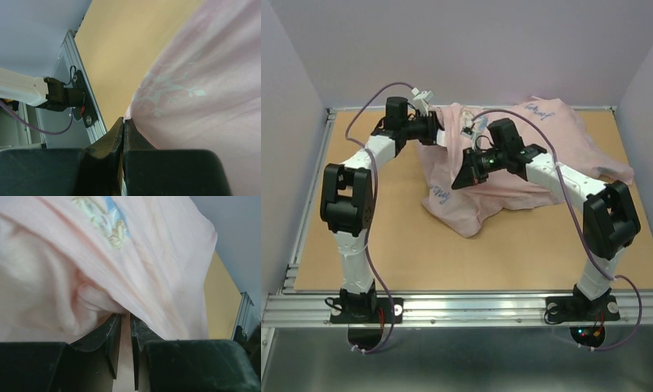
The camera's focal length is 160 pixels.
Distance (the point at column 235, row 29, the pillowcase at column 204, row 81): 0.083 m.
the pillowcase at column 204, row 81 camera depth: 0.258 m.
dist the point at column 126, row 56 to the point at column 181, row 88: 0.170 m.
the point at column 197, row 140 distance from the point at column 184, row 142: 0.021 m.
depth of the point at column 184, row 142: 0.274 m.
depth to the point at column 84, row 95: 0.517 m.
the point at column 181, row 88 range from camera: 0.281 m.
